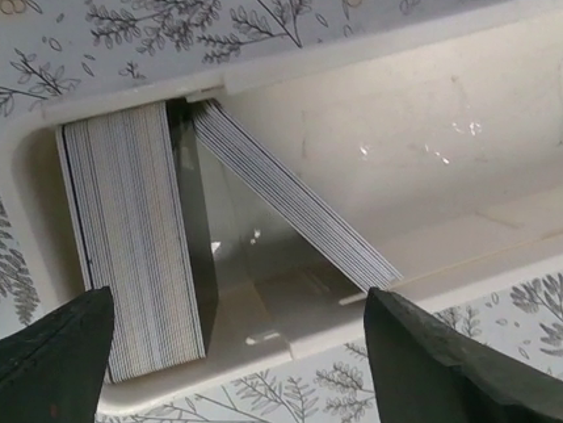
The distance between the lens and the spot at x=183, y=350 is 18cm.
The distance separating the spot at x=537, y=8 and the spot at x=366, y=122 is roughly 8cm.
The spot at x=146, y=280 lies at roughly 18cm from the camera.
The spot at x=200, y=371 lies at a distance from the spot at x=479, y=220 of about 14cm.
